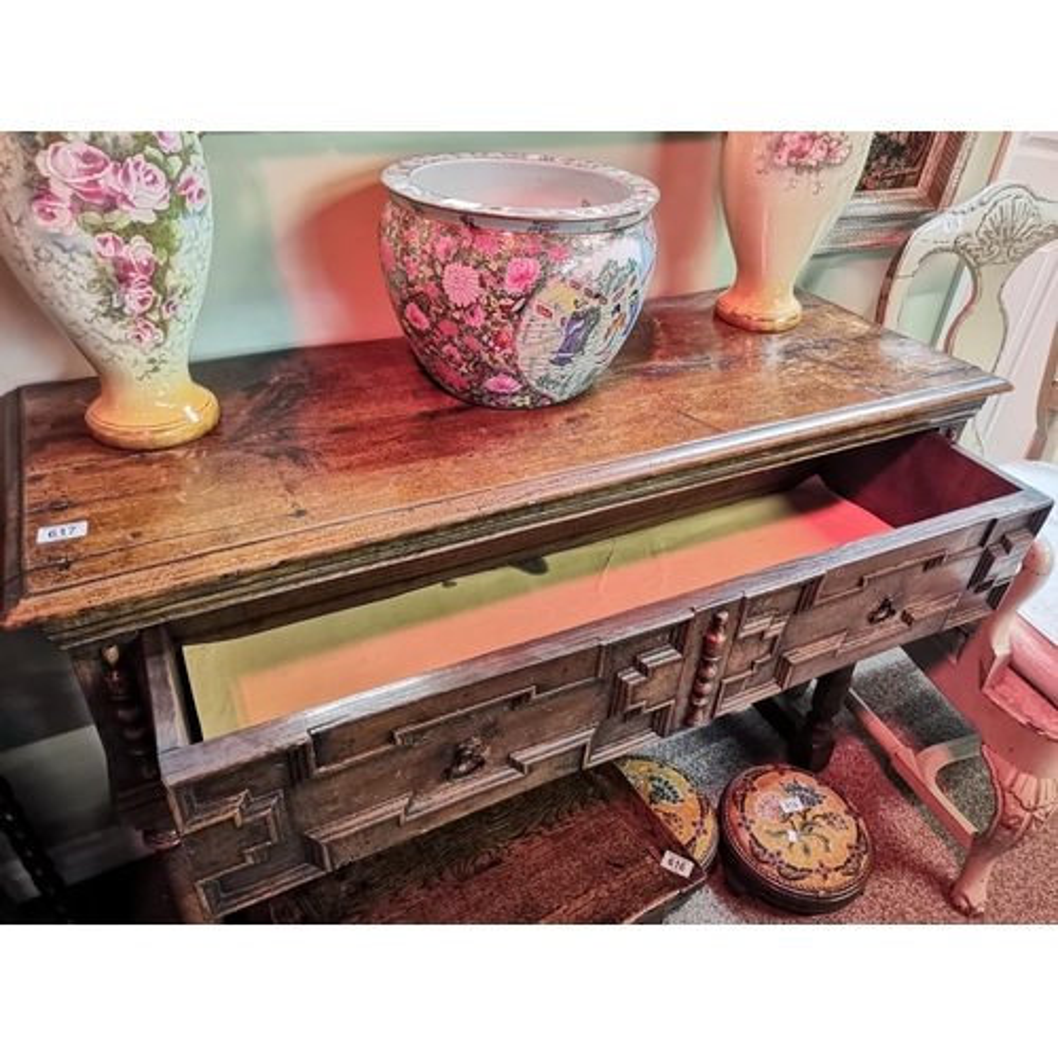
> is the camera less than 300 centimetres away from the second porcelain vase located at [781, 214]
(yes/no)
yes
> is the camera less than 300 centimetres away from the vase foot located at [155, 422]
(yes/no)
yes
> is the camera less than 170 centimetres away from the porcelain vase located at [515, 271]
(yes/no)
yes
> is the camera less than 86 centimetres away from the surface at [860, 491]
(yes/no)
no
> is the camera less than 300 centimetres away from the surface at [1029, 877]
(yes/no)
yes
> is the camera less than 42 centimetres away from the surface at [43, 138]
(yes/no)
no
